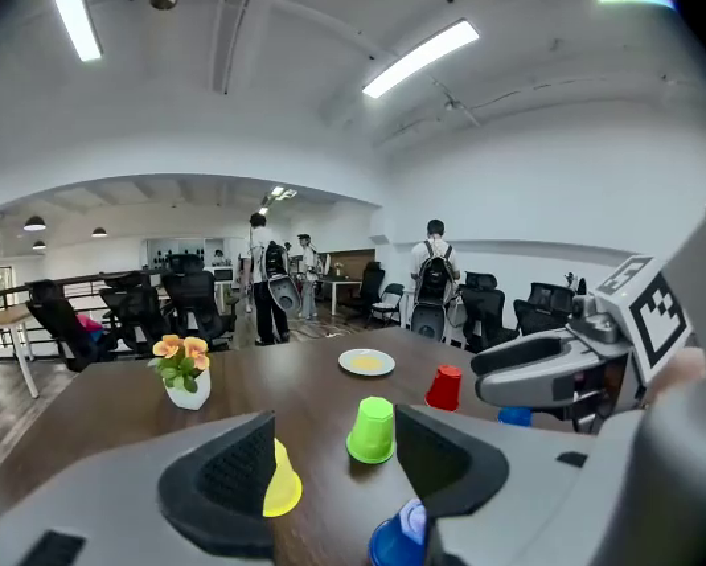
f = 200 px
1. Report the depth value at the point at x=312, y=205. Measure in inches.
203.0
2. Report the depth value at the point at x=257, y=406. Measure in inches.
12.0
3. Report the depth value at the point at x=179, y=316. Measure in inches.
54.6
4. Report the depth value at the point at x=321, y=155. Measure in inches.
105.0
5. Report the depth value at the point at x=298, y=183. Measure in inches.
99.3
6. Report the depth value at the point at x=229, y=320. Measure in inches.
66.4
